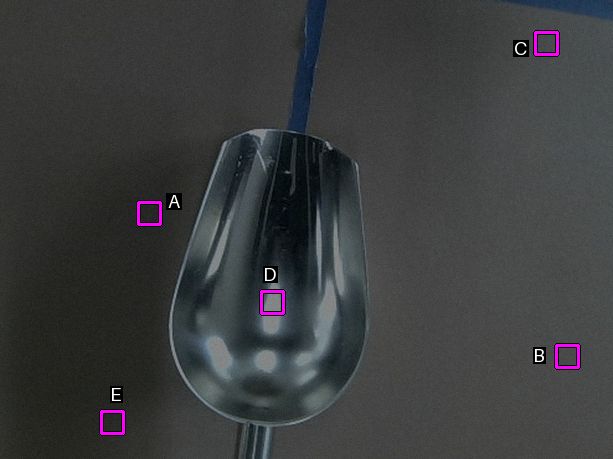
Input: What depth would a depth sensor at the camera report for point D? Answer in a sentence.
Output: The camera is 28.7 centimeters from point D.
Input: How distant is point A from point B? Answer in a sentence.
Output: I get 24.9 centimeters.
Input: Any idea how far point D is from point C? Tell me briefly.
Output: Somewhere around 20.0 centimeters.
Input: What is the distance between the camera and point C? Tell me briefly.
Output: 31.5 centimeters, roughly.
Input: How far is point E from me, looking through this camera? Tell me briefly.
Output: Looks like 31.7 centimeters.
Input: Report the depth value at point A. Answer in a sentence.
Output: It's roughly 30.7 centimeters from the lens.
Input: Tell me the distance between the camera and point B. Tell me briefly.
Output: About 33.5 centimeters.
